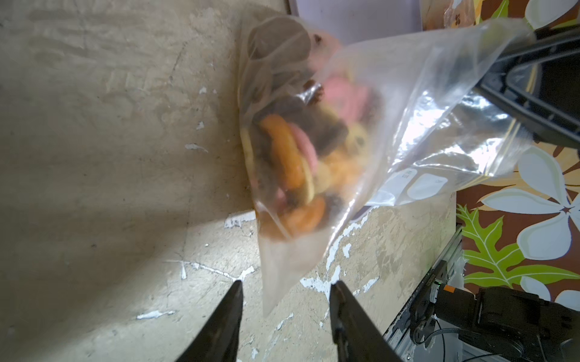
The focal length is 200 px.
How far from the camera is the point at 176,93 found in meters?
0.11

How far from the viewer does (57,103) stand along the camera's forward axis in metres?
0.09

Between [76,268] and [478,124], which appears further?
[478,124]

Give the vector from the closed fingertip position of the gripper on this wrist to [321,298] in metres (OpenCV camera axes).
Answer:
(0.033, 0.060, 0.106)

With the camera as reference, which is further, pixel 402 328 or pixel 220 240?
pixel 402 328

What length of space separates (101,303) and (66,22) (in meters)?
0.12

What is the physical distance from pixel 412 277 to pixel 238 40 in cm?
42.3

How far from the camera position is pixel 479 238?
0.58m

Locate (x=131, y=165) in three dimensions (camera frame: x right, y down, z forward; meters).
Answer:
(-0.078, -0.006, 0.101)

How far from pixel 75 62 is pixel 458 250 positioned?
0.79m

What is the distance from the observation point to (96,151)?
93 millimetres

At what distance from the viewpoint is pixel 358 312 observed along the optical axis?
7.4 cm

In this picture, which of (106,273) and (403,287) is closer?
(106,273)

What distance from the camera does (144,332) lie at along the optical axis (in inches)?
4.23

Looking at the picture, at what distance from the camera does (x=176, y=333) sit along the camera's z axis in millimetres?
118

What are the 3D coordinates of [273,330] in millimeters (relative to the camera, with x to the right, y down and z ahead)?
(-12, 114, 164)

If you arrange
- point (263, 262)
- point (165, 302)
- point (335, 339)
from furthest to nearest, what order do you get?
point (263, 262)
point (165, 302)
point (335, 339)

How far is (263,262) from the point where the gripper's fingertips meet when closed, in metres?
0.05

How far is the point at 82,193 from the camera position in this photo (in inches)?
3.56

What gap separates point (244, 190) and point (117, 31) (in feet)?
0.33

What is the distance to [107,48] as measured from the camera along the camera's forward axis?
3.69 inches

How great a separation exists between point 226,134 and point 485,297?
48.7 centimetres

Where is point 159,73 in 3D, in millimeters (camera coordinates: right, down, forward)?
(-68, -52, 107)

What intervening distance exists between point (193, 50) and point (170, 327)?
149mm

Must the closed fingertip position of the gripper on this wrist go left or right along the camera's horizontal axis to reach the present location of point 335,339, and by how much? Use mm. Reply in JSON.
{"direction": "right", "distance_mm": 21}

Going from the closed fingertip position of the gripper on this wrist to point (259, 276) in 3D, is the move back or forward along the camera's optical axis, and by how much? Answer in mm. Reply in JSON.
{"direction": "forward", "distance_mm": 58}

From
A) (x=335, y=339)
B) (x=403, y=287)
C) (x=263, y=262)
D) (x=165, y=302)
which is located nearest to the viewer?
(x=335, y=339)
